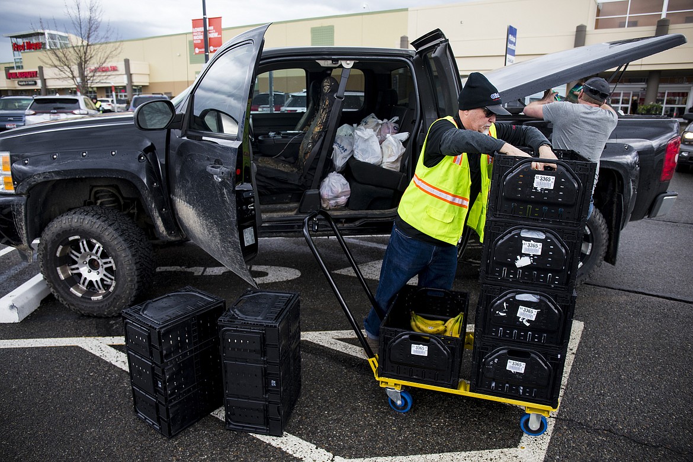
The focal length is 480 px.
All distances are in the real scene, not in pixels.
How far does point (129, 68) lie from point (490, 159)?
4261cm

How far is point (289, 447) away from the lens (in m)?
2.40

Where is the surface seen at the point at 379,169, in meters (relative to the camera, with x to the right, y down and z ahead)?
(0.30, -0.55, 4.25)

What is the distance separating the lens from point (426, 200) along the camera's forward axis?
2607 mm

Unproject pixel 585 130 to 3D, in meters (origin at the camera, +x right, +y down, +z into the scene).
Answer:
(1.74, -0.74, 3.48)

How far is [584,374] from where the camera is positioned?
3.07 meters

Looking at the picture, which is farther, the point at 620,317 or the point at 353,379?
the point at 620,317

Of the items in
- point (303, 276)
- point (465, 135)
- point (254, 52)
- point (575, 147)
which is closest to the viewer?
point (465, 135)

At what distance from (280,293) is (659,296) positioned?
356cm

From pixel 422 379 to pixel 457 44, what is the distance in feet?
85.9

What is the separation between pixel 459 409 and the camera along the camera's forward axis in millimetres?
2705

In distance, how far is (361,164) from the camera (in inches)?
168

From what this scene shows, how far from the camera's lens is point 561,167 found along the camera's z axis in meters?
2.10

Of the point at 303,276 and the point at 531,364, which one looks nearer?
the point at 531,364

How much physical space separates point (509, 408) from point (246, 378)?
1.48m

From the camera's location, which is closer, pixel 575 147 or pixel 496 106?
pixel 496 106

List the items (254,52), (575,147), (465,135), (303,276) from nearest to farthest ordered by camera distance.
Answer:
(465,135) < (254,52) < (575,147) < (303,276)

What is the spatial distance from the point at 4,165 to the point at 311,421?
3.00 meters

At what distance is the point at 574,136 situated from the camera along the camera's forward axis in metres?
3.52

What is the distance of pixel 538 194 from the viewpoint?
215 cm

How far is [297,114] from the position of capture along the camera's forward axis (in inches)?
209

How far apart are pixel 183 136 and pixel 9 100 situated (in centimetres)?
1876

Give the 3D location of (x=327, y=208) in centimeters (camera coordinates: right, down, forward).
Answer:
(-17, -20, 426)
